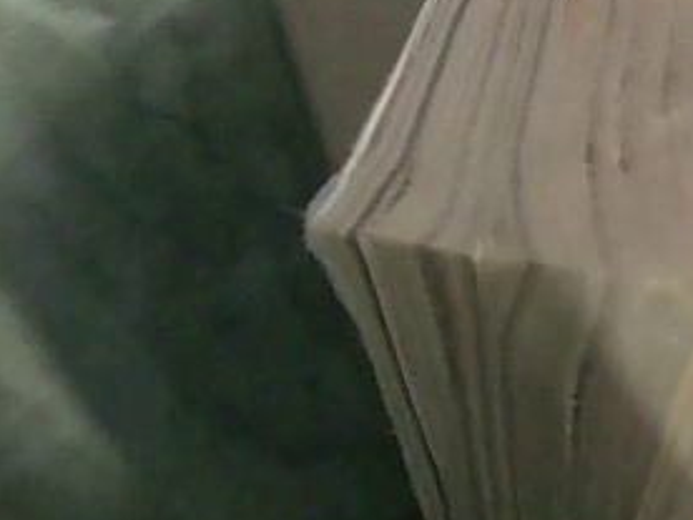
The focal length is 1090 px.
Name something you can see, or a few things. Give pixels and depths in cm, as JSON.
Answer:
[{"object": "thick bowed paperback", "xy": [583, 395], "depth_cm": 7.8}]

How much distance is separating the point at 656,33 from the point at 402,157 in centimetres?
2.6

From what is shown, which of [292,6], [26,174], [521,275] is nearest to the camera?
[521,275]

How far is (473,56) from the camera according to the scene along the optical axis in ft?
0.300

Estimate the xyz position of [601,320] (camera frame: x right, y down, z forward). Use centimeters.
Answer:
(1.8, 0.4, 7.4)

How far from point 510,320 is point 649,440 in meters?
0.014

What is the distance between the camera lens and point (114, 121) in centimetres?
12.1

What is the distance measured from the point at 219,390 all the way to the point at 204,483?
0.038ft

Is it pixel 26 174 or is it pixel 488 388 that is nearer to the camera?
pixel 488 388

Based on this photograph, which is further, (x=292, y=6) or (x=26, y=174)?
(x=292, y=6)

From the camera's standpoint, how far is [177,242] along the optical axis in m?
0.130

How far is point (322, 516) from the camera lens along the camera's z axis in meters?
0.162

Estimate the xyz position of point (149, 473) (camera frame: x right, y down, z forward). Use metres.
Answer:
(-0.022, 0.025, 0.131)

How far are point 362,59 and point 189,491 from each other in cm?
5.7

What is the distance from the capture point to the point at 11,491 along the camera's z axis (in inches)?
4.55

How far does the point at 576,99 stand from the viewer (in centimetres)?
8.6

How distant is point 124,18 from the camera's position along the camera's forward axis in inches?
4.74

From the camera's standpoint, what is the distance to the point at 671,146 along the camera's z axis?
8.0 centimetres
